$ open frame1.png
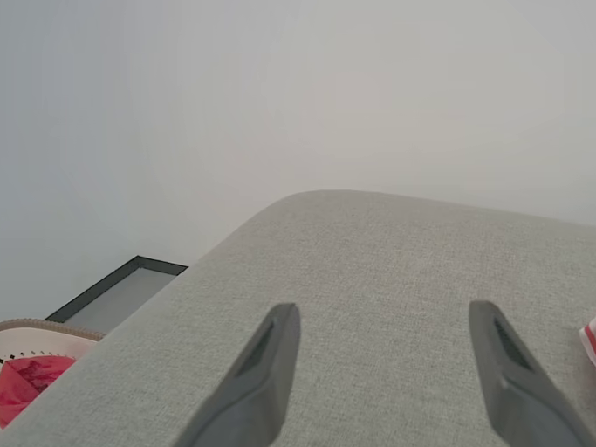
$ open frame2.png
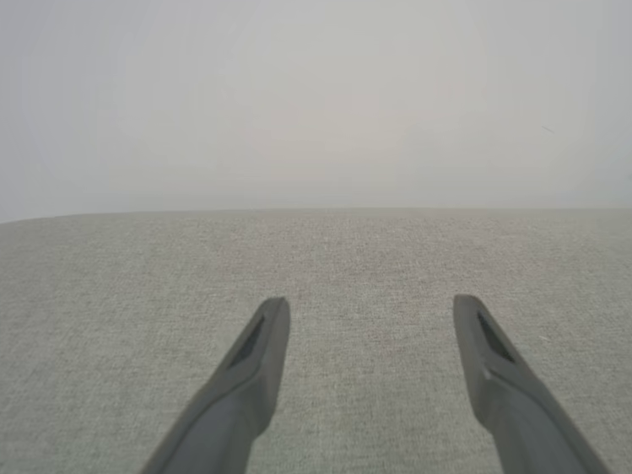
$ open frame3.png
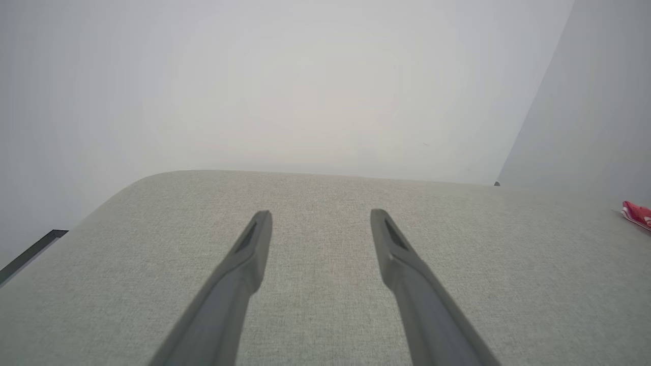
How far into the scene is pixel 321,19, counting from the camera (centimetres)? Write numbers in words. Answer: Fifty-two centimetres
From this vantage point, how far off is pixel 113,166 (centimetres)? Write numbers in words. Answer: Sixty-eight centimetres
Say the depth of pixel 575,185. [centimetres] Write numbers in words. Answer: Fifty-six centimetres
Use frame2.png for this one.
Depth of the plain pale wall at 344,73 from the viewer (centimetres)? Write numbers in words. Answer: Forty-eight centimetres
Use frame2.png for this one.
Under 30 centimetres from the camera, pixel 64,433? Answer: Yes
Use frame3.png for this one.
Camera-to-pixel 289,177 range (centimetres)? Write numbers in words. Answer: Forty-five centimetres
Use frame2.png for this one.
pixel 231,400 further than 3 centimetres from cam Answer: Yes
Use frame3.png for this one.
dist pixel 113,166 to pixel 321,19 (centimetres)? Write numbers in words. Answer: Sixty-seven centimetres
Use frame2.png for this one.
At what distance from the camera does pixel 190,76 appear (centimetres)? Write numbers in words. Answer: Forty-nine centimetres
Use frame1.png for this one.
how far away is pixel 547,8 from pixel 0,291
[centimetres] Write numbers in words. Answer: One hundred six centimetres
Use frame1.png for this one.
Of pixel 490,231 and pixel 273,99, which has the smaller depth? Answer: Pixel 490,231
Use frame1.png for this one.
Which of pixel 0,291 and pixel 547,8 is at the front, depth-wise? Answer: Pixel 547,8
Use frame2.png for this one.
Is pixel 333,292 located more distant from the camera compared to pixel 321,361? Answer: Yes
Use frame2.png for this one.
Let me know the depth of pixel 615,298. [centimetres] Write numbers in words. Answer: Twenty-two centimetres
